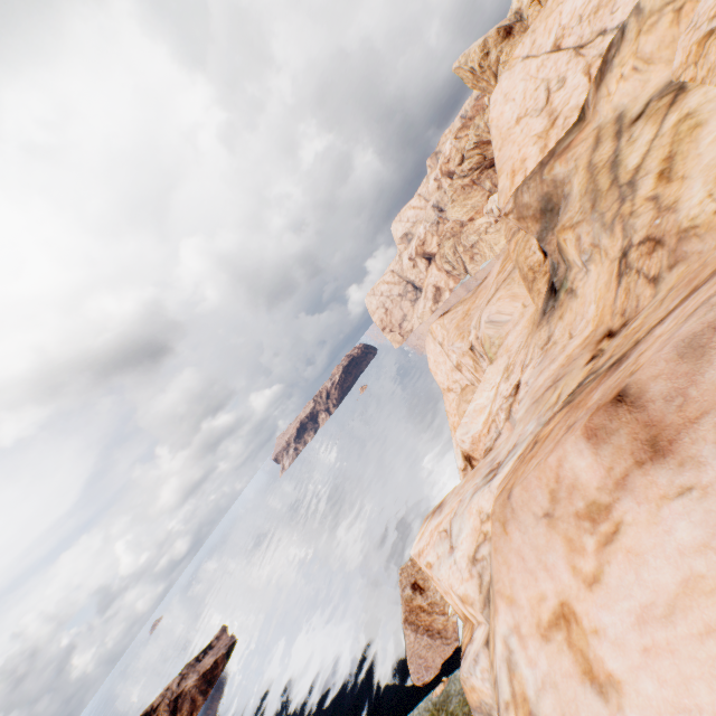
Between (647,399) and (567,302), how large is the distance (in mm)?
10073

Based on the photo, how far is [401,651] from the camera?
127ft

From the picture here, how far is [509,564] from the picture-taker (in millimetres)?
4133

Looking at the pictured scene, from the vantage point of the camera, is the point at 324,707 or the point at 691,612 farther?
the point at 324,707

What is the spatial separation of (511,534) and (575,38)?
85.8 feet

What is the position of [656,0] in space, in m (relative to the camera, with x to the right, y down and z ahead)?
(7.69, -9.22, 9.23)

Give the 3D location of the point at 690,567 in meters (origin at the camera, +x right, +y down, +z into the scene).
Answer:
(2.22, 1.40, 2.38)

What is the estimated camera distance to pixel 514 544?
164 inches

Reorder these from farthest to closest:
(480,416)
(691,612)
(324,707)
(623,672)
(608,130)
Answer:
1. (324,707)
2. (480,416)
3. (608,130)
4. (623,672)
5. (691,612)

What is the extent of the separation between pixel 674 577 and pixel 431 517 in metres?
10.4

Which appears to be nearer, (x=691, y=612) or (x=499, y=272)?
(x=691, y=612)

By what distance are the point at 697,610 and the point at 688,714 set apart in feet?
1.87

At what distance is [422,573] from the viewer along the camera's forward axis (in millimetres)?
42469

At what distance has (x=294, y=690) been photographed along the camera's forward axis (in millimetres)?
51125

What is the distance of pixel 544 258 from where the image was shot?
16250 mm

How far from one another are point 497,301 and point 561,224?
8102 millimetres

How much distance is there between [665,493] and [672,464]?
23 centimetres

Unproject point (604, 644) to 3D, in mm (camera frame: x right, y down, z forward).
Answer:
(1930, 2245, 2801)

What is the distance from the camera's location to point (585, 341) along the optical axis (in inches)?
368

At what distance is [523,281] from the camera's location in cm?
1838

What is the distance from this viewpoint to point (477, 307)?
26469 mm

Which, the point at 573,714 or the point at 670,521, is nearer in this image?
the point at 670,521

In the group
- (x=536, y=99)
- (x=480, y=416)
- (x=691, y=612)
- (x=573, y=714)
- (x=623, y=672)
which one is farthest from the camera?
(x=536, y=99)
